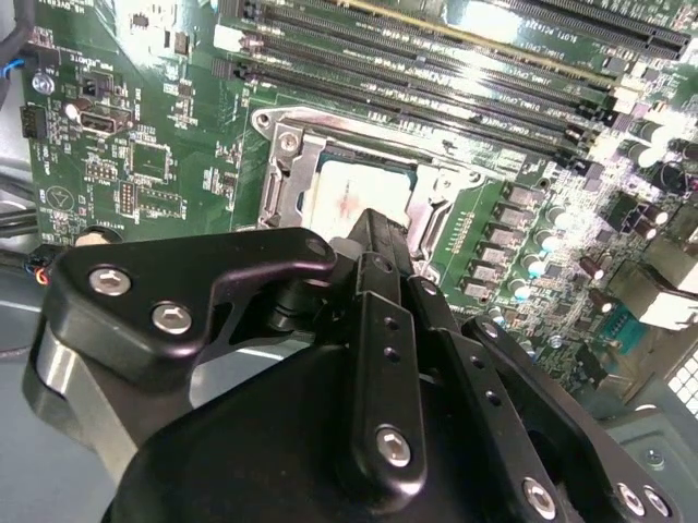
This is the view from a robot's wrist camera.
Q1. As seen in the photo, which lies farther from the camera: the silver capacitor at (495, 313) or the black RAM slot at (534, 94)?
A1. The silver capacitor

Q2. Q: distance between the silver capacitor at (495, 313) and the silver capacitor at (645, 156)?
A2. 9.8 centimetres

